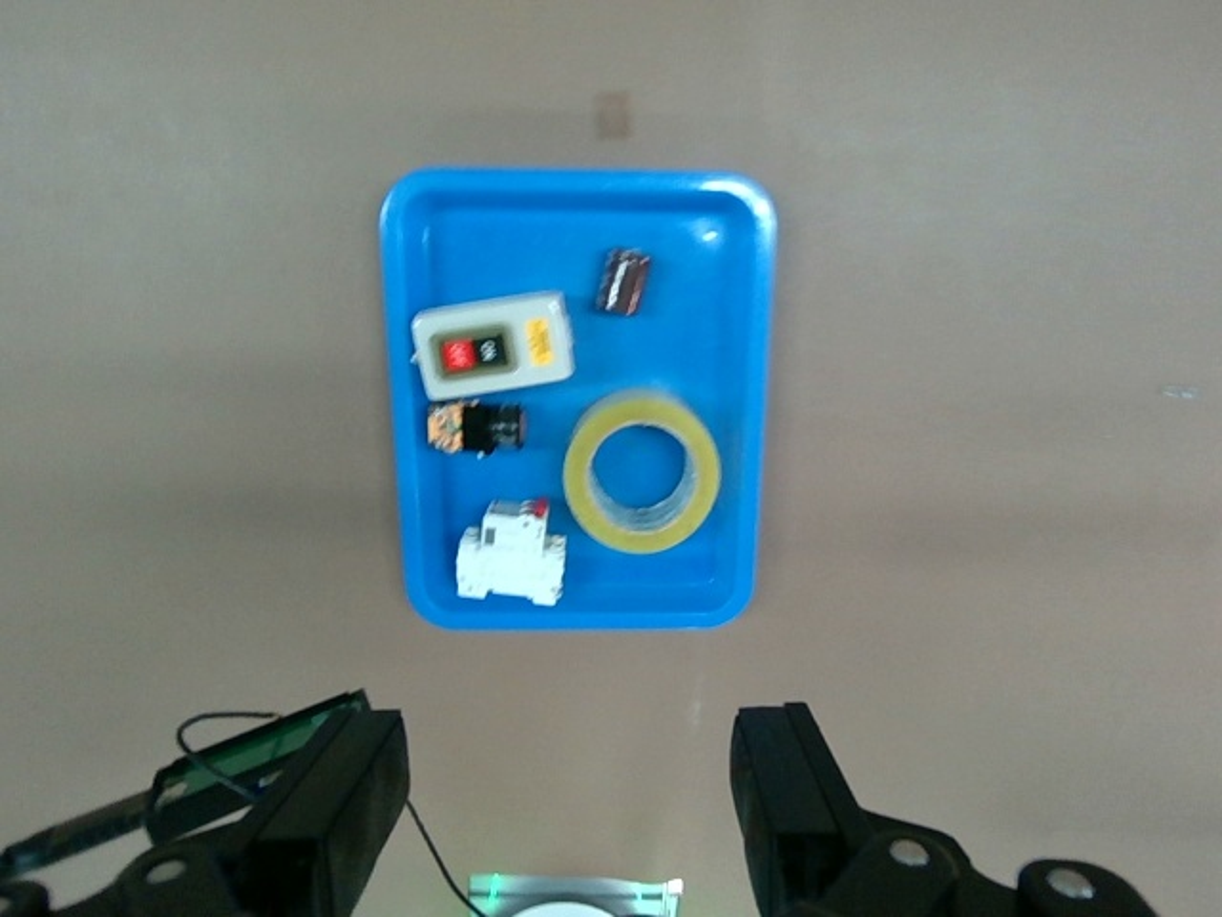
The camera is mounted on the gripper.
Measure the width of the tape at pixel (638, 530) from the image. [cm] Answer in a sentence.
Measured across, the tape at pixel (638, 530) comes to 10.8 centimetres.
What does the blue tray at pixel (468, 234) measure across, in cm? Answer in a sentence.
Measured across, the blue tray at pixel (468, 234) comes to 26.3 centimetres.
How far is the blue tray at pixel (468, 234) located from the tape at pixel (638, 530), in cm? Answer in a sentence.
Measured in 3D, the distance from the blue tray at pixel (468, 234) to the tape at pixel (638, 530) is 24.1 centimetres.
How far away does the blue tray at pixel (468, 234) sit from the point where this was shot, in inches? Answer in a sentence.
The distance from the camera to the blue tray at pixel (468, 234) is 20.3 inches.
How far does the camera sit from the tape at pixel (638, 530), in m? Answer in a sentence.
Seen from the camera, the tape at pixel (638, 530) lies at a depth of 0.536 metres.
